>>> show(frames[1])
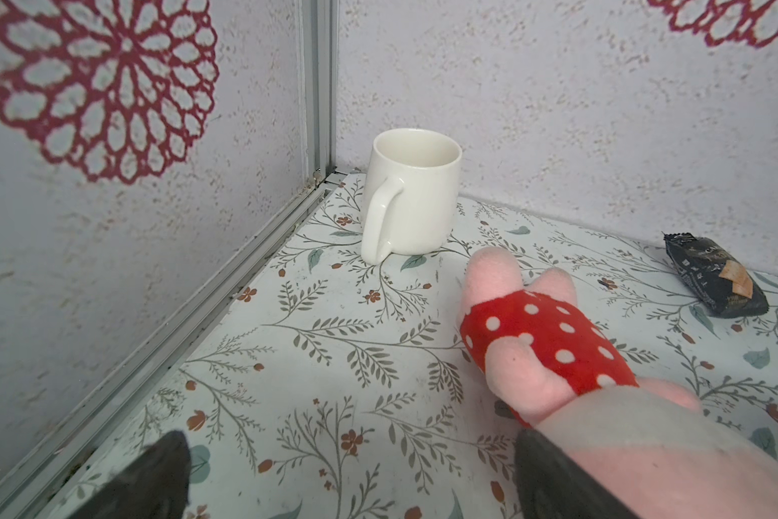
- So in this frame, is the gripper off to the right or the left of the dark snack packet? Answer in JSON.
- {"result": "left"}
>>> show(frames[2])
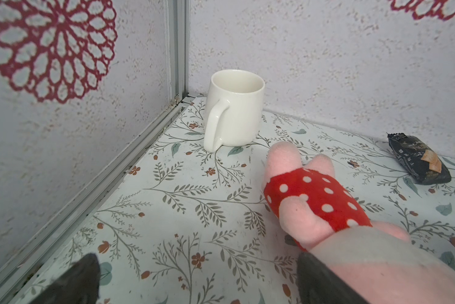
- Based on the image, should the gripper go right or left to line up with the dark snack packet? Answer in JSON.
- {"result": "right"}
